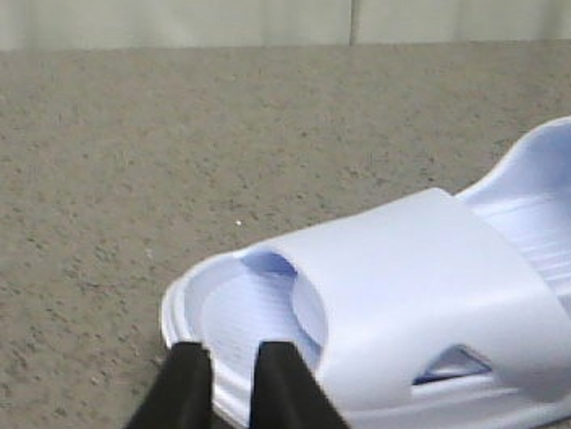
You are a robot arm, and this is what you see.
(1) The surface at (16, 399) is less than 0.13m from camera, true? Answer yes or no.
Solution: no
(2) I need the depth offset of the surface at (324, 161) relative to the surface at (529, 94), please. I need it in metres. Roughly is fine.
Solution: -0.12m
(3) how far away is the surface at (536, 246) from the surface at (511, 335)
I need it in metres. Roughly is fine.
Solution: 0.07m
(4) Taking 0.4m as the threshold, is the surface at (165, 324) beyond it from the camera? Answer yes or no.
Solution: no
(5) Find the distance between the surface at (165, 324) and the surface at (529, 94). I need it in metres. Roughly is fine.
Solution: 0.40m
